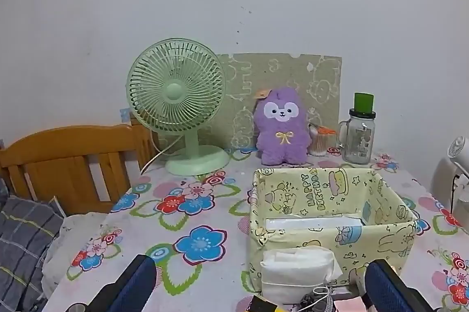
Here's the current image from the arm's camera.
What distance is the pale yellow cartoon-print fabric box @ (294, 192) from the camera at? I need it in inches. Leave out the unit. 15.2
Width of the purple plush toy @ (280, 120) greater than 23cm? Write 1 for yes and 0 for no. 0
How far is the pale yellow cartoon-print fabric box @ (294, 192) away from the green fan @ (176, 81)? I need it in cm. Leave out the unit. 31.4
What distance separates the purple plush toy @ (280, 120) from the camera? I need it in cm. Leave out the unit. 61.6
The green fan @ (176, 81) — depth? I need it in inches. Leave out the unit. 17.7
